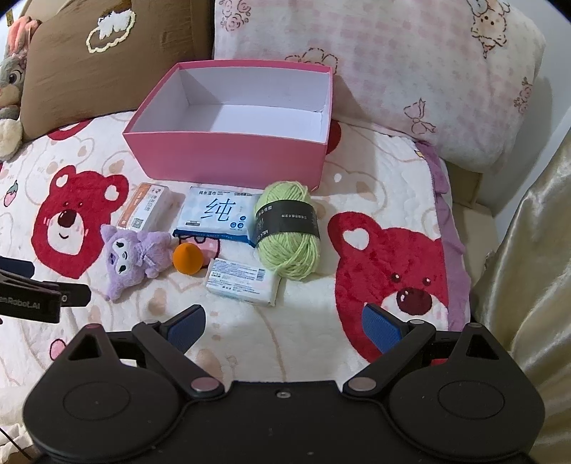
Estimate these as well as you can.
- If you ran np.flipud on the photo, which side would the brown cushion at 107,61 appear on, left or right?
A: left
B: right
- A: left
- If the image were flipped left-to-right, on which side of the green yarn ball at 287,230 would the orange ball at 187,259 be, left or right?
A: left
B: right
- B: right
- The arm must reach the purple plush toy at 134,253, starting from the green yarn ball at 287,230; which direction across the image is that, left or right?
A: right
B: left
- B: left
